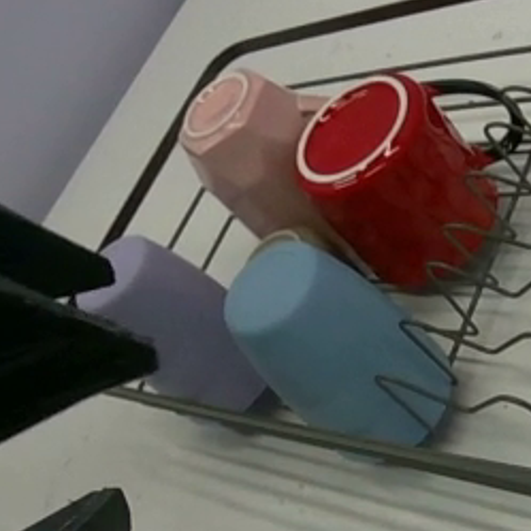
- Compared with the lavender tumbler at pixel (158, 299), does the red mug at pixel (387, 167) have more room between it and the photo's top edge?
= no
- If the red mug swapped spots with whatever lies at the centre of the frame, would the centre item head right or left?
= right
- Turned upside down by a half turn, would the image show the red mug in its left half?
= yes
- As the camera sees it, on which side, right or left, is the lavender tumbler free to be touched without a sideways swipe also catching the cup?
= left
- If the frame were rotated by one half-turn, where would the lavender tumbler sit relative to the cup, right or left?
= right
